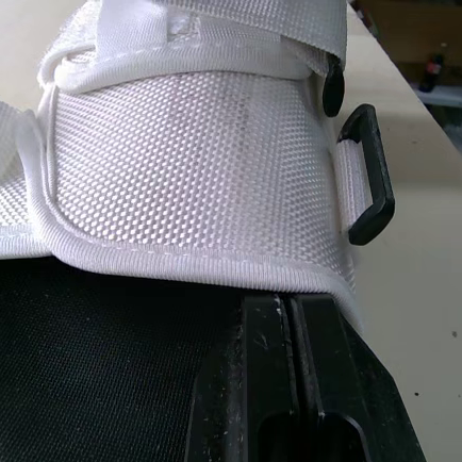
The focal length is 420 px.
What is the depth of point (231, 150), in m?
0.102
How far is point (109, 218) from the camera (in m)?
0.095
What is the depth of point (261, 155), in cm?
10.4
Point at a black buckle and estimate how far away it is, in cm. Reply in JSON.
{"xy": [334, 84], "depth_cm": 13.2}
